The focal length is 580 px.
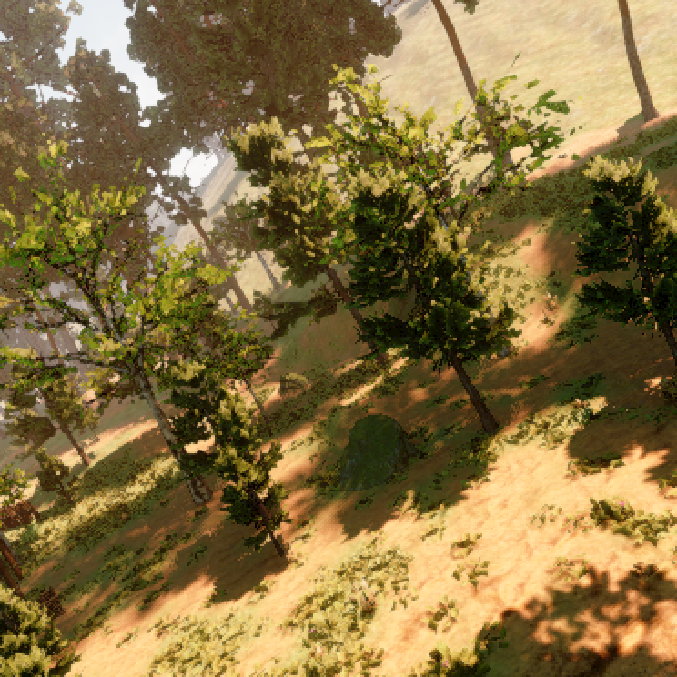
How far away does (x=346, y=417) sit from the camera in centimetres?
2365

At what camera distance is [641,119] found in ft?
121

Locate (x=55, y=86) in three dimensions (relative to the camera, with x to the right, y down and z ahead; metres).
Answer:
(-35.24, -31.37, 70.39)

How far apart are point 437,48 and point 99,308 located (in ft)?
234

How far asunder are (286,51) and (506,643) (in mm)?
43886

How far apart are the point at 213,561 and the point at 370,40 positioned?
38094mm

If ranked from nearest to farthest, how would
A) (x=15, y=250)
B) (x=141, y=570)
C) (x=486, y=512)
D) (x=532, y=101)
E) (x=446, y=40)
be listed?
(x=486, y=512), (x=15, y=250), (x=141, y=570), (x=532, y=101), (x=446, y=40)

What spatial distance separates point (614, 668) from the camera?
9.02 metres

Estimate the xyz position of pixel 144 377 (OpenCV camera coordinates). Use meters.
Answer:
(-8.24, 1.62, 24.45)

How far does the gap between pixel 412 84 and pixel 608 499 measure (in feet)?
246

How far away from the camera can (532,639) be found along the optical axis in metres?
10.3

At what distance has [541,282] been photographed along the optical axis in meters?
25.5

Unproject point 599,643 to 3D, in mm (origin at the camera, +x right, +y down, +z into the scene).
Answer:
(4134, 4833, 9540)

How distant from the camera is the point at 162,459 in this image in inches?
1304

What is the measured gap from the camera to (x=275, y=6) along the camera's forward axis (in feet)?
143

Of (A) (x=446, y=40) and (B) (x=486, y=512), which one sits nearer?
(B) (x=486, y=512)

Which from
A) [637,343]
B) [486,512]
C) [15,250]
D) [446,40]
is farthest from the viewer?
[446,40]

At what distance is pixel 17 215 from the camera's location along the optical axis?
2000 inches

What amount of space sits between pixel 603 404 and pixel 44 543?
25.5 m

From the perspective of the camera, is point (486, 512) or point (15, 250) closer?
point (486, 512)

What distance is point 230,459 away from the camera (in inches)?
657

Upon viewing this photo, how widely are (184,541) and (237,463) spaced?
652 cm

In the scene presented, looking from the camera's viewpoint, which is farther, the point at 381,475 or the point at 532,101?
the point at 532,101
